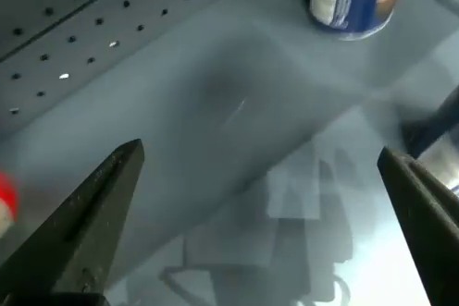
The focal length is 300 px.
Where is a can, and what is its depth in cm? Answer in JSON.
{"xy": [354, 18], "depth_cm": 22.2}
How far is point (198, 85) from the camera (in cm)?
23.9
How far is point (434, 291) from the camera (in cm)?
8.9
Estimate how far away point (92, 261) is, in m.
0.083
